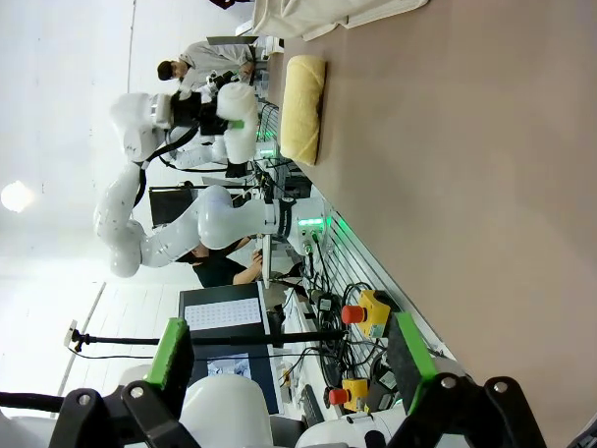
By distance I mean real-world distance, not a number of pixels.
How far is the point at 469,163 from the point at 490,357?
16.4 centimetres

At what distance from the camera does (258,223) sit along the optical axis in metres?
1.08

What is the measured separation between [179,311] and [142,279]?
379.0 cm

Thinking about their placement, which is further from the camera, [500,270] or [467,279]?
[467,279]

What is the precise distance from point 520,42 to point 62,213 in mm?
6388

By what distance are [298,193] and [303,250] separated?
3.120 feet

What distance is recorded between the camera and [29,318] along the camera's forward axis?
3.54m

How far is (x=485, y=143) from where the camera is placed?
0.26 meters

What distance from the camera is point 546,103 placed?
0.636 feet

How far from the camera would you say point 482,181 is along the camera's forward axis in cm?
26.8

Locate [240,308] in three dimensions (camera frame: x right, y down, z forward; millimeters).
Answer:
(-236, 339, 1404)

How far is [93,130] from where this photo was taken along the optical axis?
4867 millimetres

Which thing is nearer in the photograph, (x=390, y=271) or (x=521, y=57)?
(x=521, y=57)

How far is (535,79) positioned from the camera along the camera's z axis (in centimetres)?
20.0

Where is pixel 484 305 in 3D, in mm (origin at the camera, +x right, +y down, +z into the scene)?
(152, 65, 260)

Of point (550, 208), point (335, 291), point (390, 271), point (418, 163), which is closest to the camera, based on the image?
point (550, 208)

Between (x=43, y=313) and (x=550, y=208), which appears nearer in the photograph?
(x=550, y=208)

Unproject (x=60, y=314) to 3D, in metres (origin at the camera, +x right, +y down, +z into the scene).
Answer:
(-3.059, 1.148, 3.764)

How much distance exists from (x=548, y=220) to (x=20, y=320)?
5111mm

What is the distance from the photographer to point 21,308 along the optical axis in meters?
3.63

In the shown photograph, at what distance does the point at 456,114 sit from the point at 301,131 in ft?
1.41

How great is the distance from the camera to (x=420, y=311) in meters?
0.35

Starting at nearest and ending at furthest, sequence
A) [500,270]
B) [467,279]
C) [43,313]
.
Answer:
[500,270]
[467,279]
[43,313]
